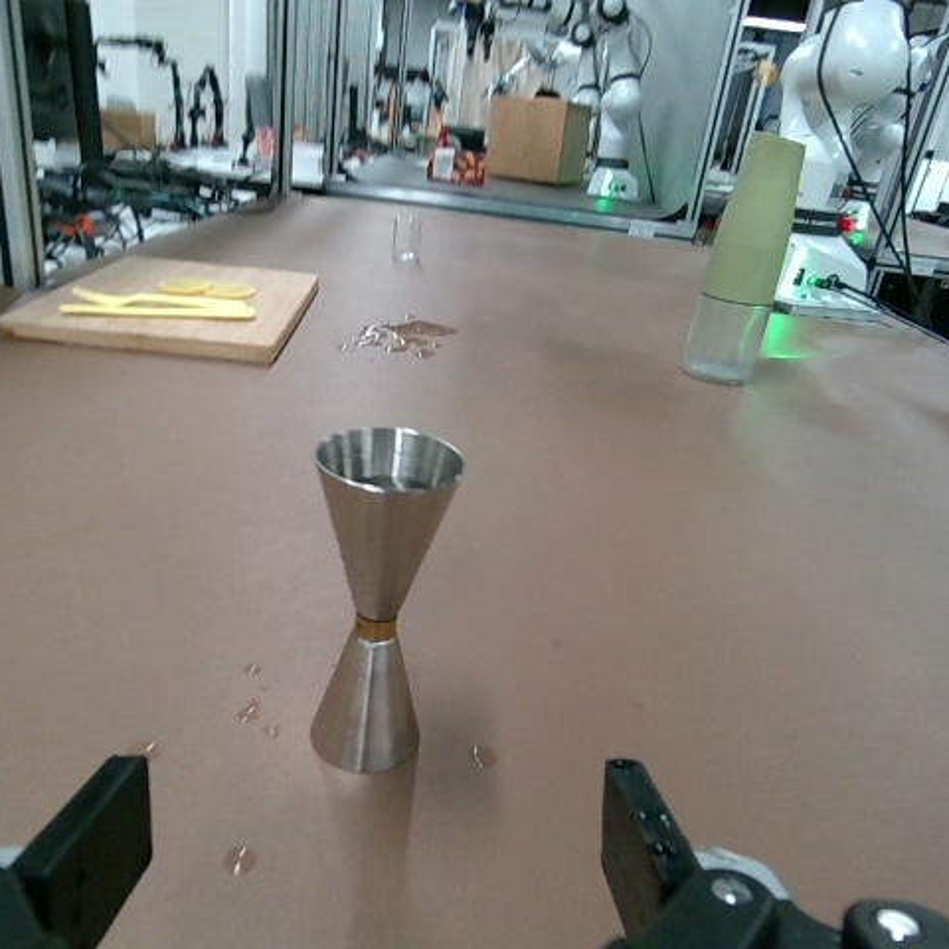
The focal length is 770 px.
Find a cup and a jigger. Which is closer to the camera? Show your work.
Cup: at (410, 246), depth ≈ 127.4 cm
Jigger: at (378, 544), depth ≈ 24.0 cm
Compare the depths: 24.0 < 127.4
Answer: jigger
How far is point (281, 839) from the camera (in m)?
0.244
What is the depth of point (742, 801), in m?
0.278
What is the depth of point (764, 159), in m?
0.692
